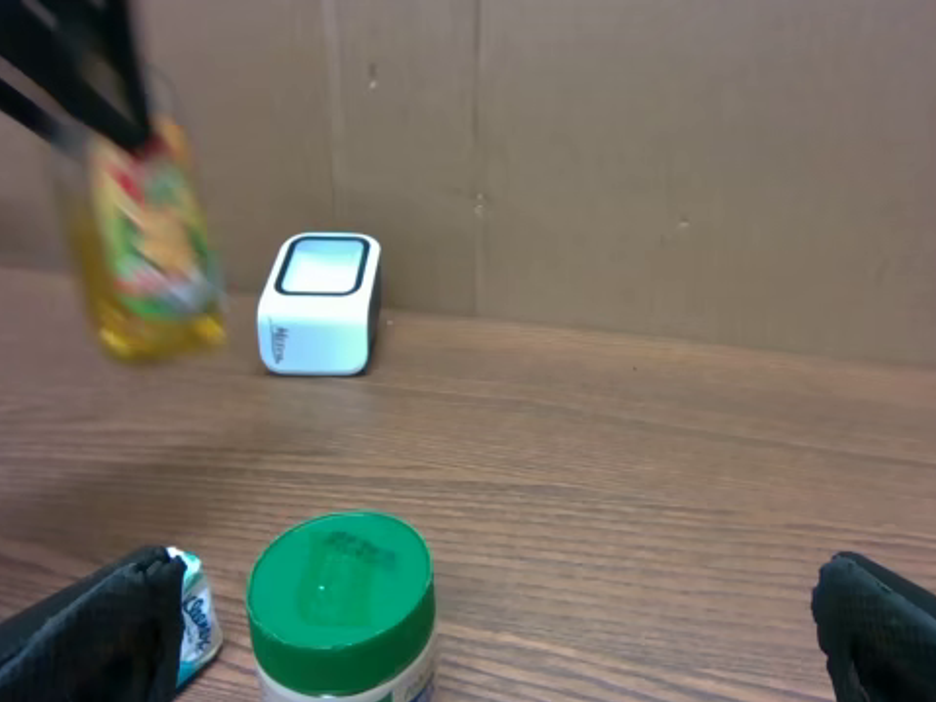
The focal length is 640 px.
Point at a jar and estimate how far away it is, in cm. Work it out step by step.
Pixel: (339, 593)
Edge pixels: (249, 608), (434, 608)
Span in pixels = 434 - 249 = 185 px
Real span ≈ 6.1 cm
Distance = focal length · real span / span in pixels = 640 · 6.1 / 185 = 21.1 cm
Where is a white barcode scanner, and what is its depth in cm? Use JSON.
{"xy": [321, 292], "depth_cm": 52.6}
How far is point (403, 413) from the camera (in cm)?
48.3
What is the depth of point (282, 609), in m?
0.21
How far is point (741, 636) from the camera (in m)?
0.31
